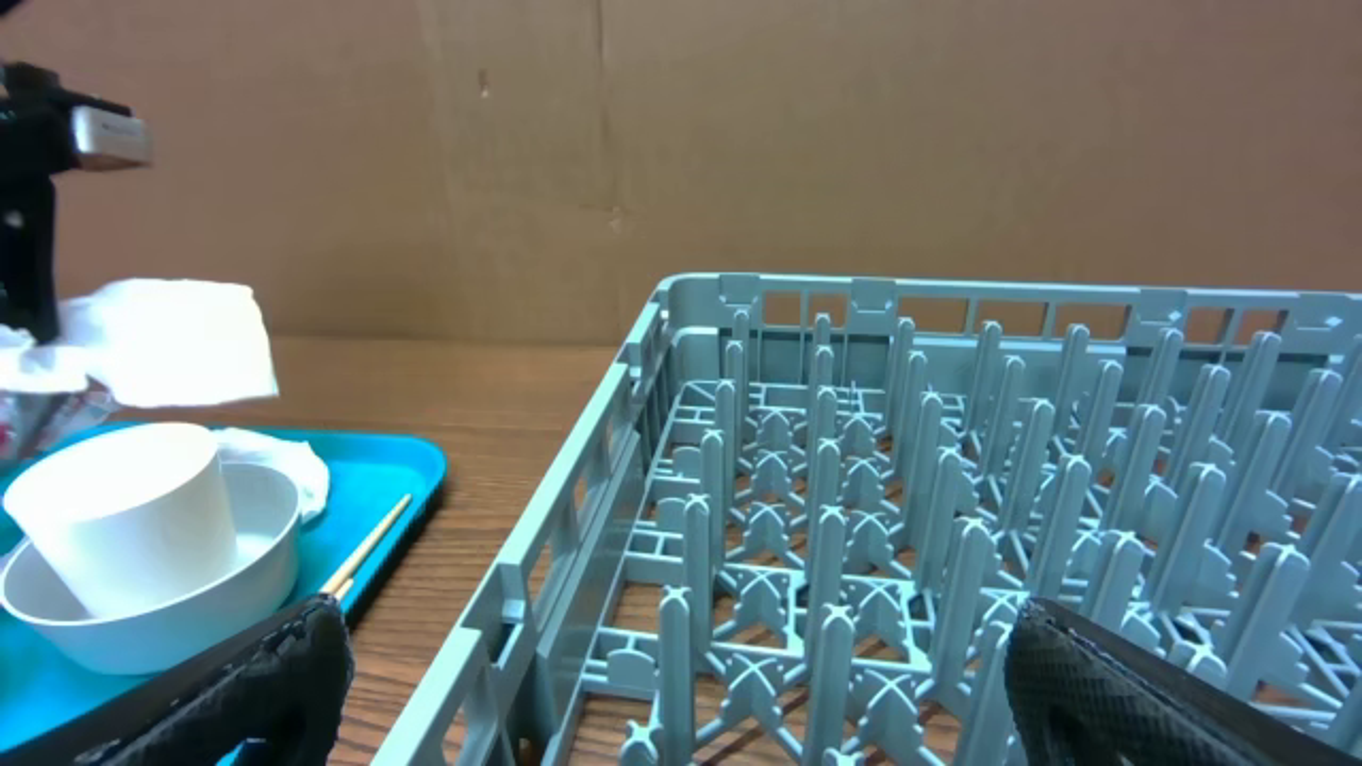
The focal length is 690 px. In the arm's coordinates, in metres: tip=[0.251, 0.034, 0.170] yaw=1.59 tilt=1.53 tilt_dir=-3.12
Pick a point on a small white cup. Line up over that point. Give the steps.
Small white cup: pixel (115, 503)
Where the gripper would land: below the picture
Gap right in the picture ≈ -0.233 m
Gap up in the picture ≈ 0.160 m
Picture right, in the arm's axes = (cos(yaw), sin(yaw)) = (cos(1.59), sin(1.59)) = (-0.019, 1.000)
Picture up, in the arm's axes = (-sin(yaw), cos(yaw)) = (-1.000, -0.019)
Move = gap right · picture right + gap up · picture up = -0.233 · (-0.019, 1.000) + 0.160 · (-1.000, -0.019) = (-0.156, -0.236) m
Goal = tip + move = (0.251, 0.034) + (-0.156, -0.236) = (0.095, -0.202) m
Length of the move = √((-0.156)² + (-0.236)²) = 0.283 m
Lined up already (within 0.02 m)? 0.283 ≥ 0.02, so no
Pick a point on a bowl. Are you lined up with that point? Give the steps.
Bowl: pixel (139, 641)
Where the gripper would land: below the picture
Gap right in the picture ≈ -0.227 m
Gap up in the picture ≈ 0.137 m
Picture right, in the arm's axes = (cos(yaw), sin(yaw)) = (cos(1.59), sin(1.59)) = (-0.019, 1.000)
Picture up, in the arm's axes = (-sin(yaw), cos(yaw)) = (-1.000, -0.019)
Move = gap right · picture right + gap up · picture up = -0.227 · (-0.019, 1.000) + 0.137 · (-1.000, -0.019) = (-0.133, -0.230) m
Goal = tip + move = (0.251, 0.034) + (-0.133, -0.230) = (0.118, -0.196) m
Length of the move = √((-0.133)² + (-0.230)²) = 0.266 m
Lined up (within 0.02 m)? 0.266 ≥ 0.02, so no
